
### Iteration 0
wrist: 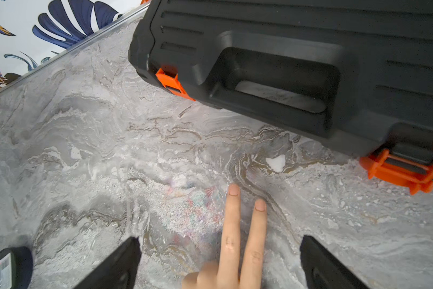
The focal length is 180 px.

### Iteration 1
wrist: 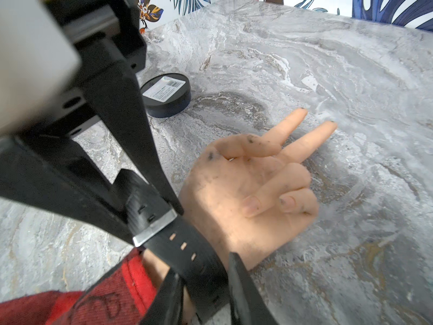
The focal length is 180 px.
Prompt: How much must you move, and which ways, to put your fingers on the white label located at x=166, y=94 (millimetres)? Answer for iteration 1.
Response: 64 to the left, 48 up, 211 forward

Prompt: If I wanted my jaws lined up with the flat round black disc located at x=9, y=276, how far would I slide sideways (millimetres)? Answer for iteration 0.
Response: 340 to the left

